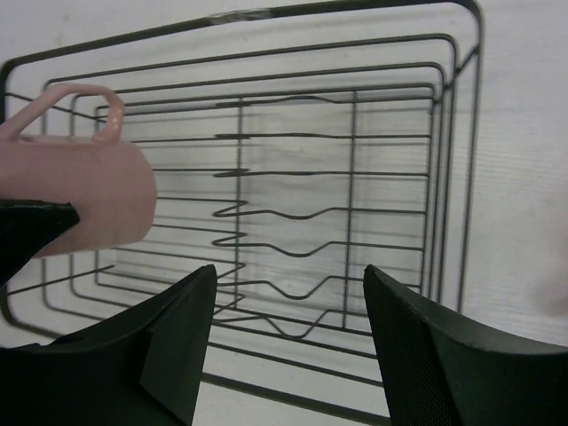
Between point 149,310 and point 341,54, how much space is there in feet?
0.94

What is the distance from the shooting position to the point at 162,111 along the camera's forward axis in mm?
387

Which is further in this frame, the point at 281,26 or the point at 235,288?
the point at 235,288

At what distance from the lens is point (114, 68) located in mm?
410

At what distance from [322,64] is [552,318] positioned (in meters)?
0.28

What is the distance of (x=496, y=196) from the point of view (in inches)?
10.69

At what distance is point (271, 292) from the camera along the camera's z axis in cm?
35.0

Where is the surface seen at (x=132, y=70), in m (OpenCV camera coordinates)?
(-0.182, -0.170, 0.396)

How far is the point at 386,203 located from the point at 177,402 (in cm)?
24.4

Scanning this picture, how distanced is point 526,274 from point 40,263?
574 millimetres

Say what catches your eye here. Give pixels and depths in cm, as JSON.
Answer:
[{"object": "pink cup", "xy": [80, 194], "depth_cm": 21.0}, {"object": "rack", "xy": [471, 134], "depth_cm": 27.5}]

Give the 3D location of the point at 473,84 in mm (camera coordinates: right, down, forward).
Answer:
(144, -105, 272)

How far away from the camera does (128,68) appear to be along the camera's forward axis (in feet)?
1.31

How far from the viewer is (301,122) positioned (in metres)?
0.33

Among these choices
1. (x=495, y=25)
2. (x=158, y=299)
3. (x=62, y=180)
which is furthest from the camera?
(x=495, y=25)

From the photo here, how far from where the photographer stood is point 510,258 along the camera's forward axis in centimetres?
27.1

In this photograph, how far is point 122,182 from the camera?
0.23 meters

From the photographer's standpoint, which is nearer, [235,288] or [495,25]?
[495,25]
